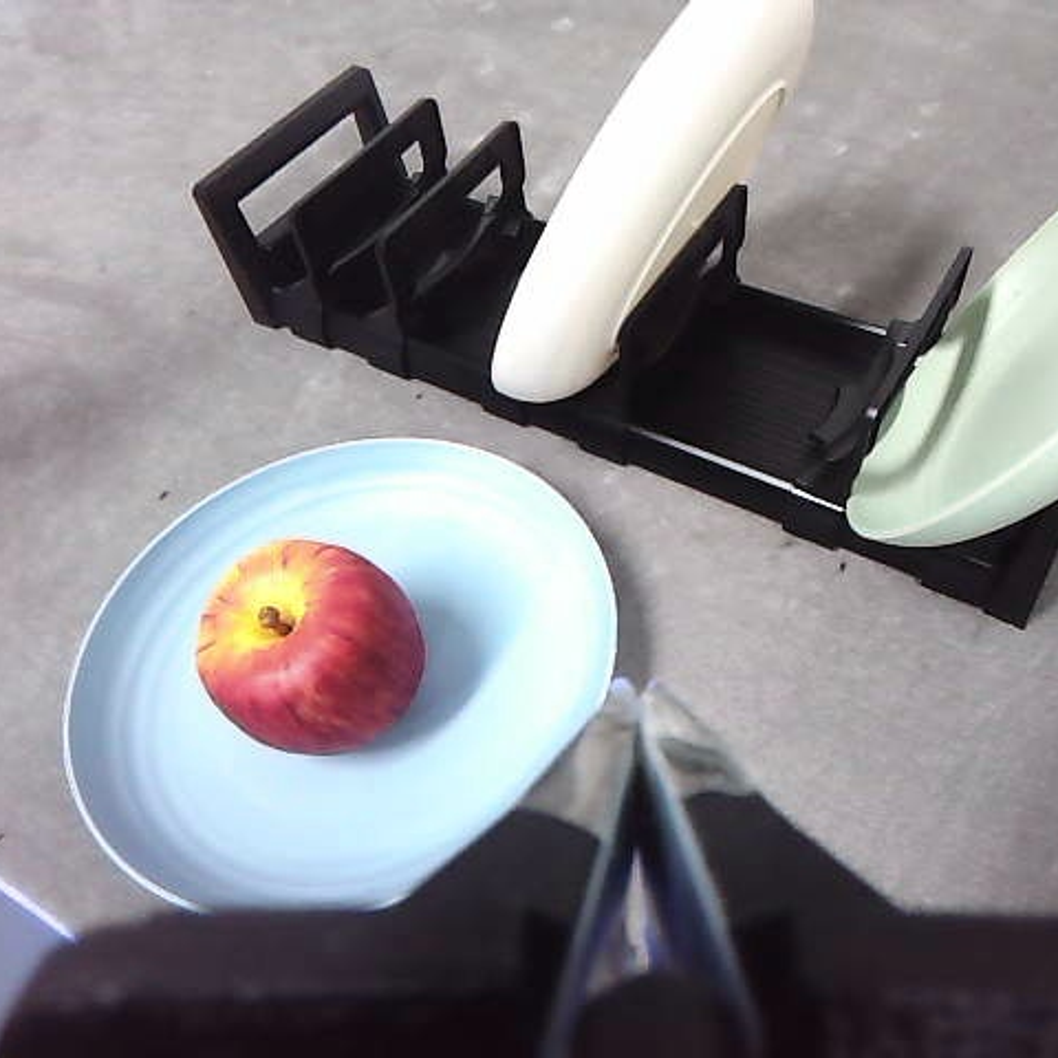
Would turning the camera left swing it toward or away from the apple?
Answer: toward
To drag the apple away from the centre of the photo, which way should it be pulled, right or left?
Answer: left
